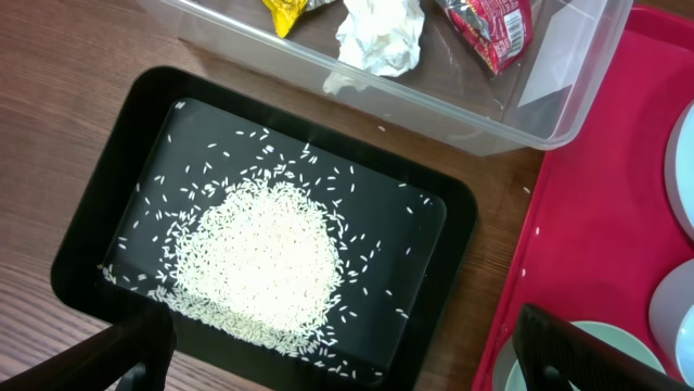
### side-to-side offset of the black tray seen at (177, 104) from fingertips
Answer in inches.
Left 5.5 in.

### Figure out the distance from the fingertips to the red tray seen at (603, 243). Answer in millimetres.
About 294 mm.

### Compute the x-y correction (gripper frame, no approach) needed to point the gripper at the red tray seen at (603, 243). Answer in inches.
Right 8.5 in, down 3.6 in.

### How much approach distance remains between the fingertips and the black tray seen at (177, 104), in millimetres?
About 220 mm.

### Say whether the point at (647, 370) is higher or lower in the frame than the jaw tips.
Lower.

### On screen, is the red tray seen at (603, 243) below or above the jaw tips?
Above.

